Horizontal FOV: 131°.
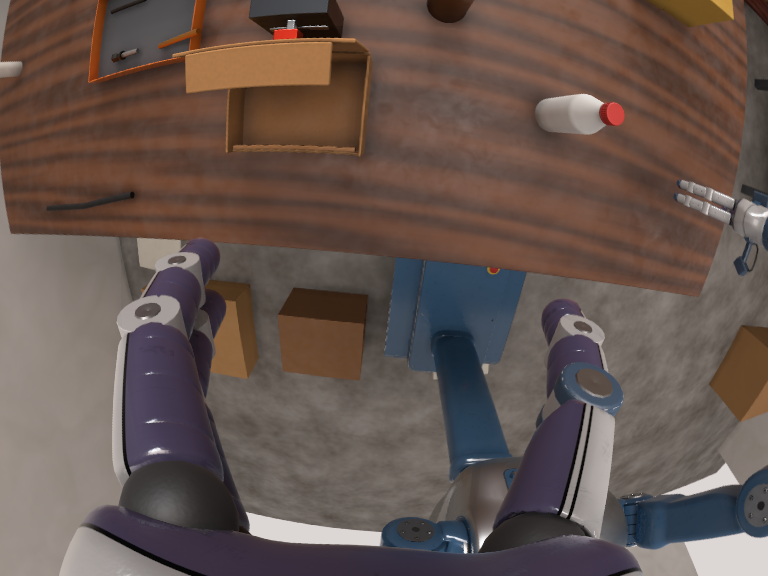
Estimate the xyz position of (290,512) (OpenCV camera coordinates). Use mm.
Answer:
(-878, 2107, 2571)

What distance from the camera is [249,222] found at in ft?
1.912

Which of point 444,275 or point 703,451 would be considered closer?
point 444,275

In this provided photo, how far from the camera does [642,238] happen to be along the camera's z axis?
56.7 centimetres

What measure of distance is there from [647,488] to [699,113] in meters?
4.274

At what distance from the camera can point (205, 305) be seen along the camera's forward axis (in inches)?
4.65

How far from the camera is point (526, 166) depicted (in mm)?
524

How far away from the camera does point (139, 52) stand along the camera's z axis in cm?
41.5

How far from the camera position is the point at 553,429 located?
2.53 inches

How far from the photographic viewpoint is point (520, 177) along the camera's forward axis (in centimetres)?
53.3

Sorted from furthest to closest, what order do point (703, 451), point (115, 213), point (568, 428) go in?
1. point (703, 451)
2. point (115, 213)
3. point (568, 428)

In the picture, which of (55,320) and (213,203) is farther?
(55,320)

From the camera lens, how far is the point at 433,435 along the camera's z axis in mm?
1955

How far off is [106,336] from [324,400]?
130.5cm

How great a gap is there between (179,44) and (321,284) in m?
1.174

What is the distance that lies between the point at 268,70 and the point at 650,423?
3.188 m

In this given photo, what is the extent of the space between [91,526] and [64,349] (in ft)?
5.884

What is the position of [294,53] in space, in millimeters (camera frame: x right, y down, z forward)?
(-90, -235, 270)

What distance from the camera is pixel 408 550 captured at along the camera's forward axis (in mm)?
34

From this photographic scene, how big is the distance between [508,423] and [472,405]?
124.0 cm

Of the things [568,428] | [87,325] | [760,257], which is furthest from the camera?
[760,257]

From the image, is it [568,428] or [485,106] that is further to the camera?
[485,106]

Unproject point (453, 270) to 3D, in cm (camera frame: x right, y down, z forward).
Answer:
(24.7, -6.2, 117.1)
